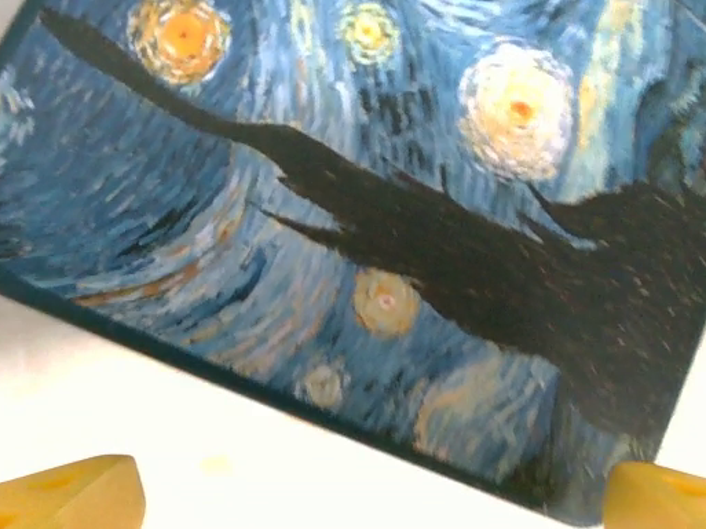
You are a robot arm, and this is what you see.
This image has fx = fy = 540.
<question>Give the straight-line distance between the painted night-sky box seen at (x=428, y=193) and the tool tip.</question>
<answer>Something like 5.1cm.</answer>
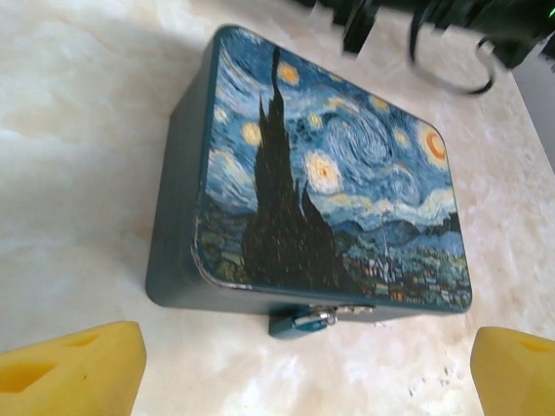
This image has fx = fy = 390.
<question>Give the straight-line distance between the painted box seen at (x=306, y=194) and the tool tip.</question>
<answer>Something like 9.2cm.</answer>
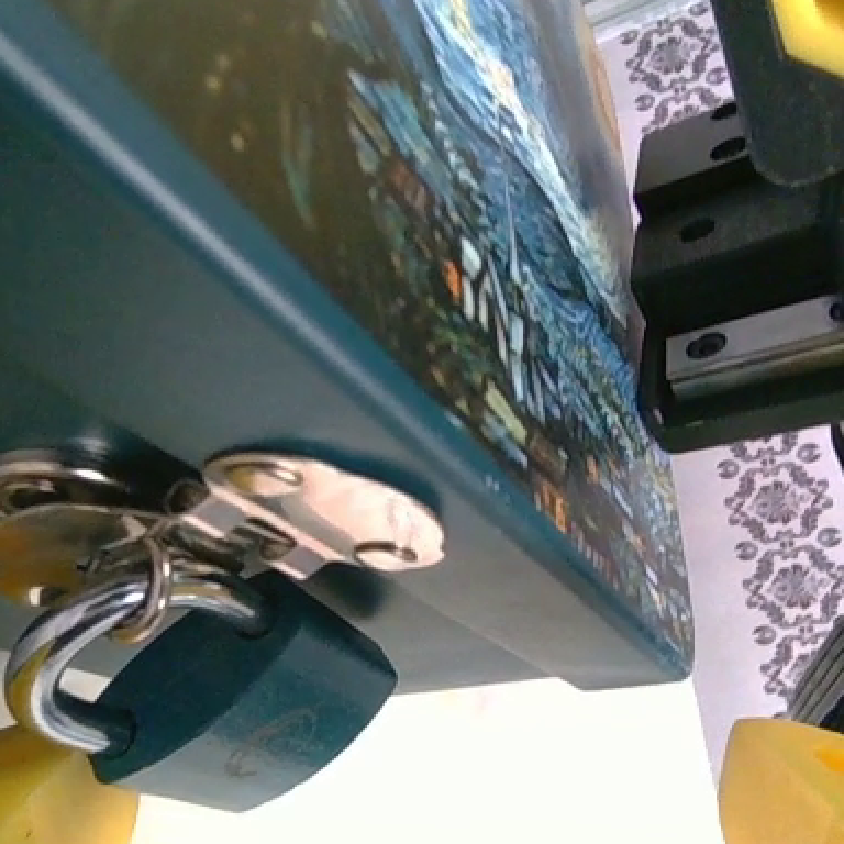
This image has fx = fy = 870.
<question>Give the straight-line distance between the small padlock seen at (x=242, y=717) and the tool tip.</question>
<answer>Something like 2.4cm.</answer>
